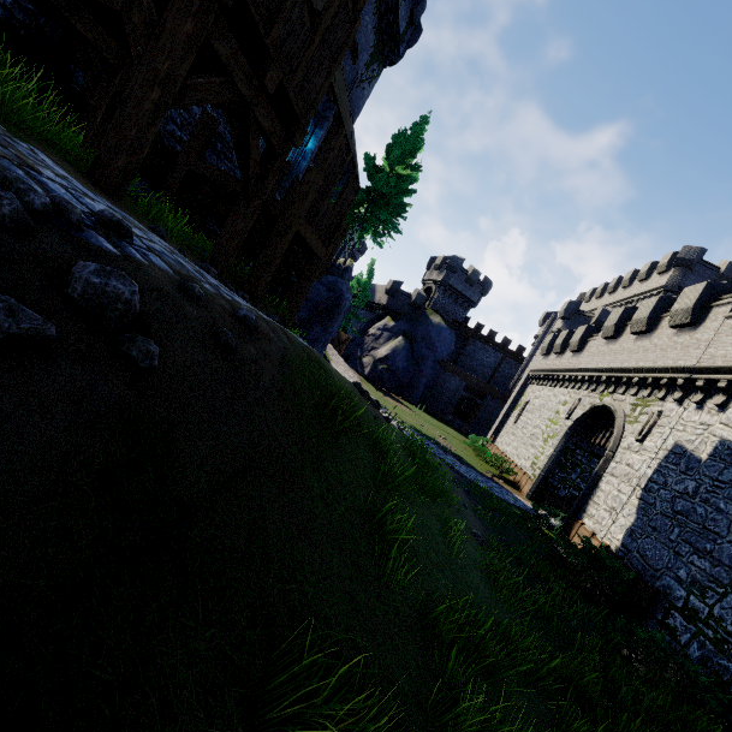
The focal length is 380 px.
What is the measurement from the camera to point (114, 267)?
7.08ft

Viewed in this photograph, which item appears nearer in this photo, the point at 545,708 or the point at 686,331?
the point at 545,708

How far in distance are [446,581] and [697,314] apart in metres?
16.8

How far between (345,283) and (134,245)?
23689 millimetres

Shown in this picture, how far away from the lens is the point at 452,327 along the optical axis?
48235 millimetres

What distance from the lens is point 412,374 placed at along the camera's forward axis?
41.4 m

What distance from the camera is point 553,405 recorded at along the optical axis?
26.4 metres

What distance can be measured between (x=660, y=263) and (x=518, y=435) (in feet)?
71.5

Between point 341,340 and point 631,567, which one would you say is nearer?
point 631,567

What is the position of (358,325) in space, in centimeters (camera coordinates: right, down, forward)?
(-110, -553, 5206)

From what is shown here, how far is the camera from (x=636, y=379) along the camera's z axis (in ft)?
58.8

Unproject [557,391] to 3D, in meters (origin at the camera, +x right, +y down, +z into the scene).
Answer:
(13.37, 1.77, 27.19)

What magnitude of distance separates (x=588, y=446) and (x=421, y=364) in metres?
22.0

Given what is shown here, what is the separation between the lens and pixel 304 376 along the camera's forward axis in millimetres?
4103

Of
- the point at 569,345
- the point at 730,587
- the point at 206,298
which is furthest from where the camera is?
the point at 569,345

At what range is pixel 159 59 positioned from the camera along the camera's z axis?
451cm

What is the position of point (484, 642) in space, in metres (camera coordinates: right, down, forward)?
(1.37, 3.21, 4.43)

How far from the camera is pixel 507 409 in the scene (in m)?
34.5

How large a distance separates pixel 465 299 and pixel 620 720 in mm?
44439

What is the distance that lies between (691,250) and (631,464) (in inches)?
1071

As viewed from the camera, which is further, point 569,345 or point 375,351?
point 375,351

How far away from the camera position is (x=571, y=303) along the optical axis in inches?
1577

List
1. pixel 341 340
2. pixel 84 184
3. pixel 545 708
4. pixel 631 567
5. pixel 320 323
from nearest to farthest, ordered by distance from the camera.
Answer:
pixel 84 184 → pixel 545 708 → pixel 631 567 → pixel 320 323 → pixel 341 340
